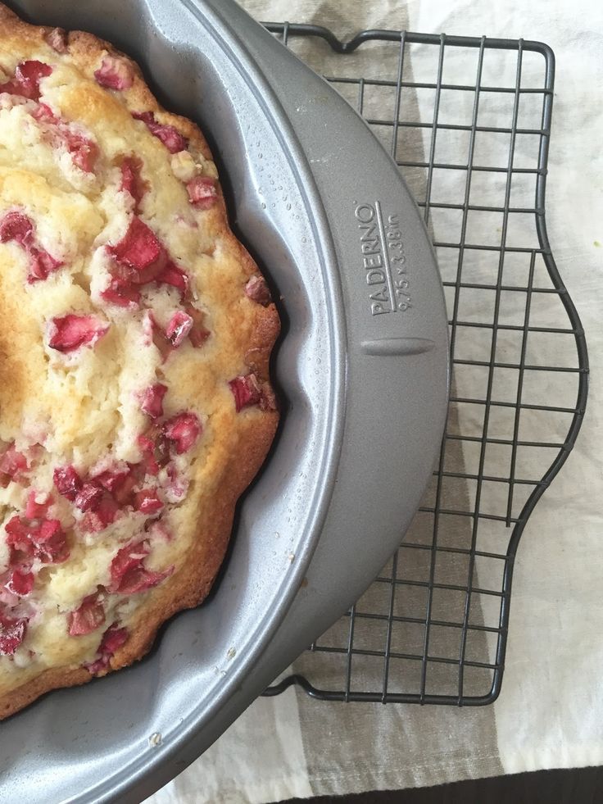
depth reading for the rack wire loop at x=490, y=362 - 16.3 inches
